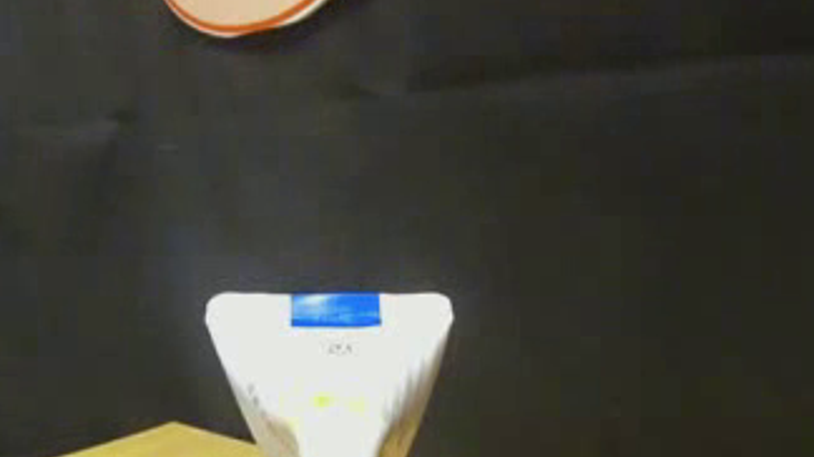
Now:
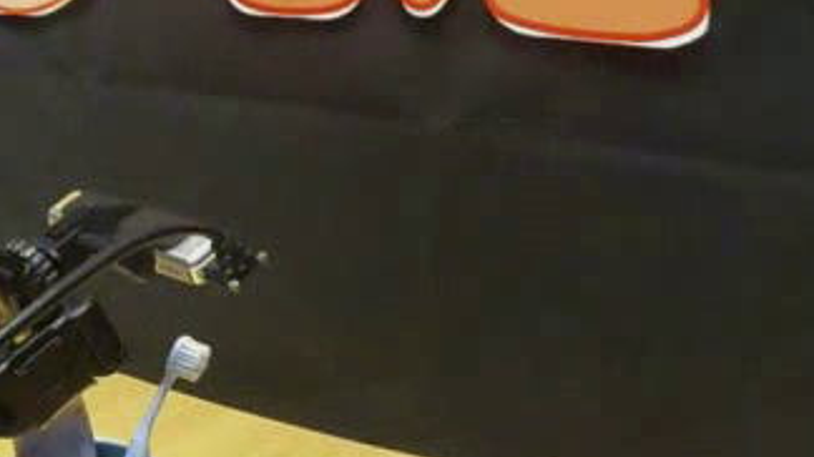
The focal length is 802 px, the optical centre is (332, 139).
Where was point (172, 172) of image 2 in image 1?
[574, 202]
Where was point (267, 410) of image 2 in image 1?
out of view
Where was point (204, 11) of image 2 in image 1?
out of view
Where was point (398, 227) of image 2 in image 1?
out of view
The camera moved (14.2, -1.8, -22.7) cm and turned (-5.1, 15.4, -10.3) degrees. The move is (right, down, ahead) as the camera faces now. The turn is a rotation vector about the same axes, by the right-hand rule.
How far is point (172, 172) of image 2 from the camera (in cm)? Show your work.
In image 1: (574, 202)
Lens distortion: too large to triangulate
Estimated depth ≈ 65.5 cm
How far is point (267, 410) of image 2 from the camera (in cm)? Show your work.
In image 1: out of view, so can't triangulate
Estimated depth ≈ 62.5 cm
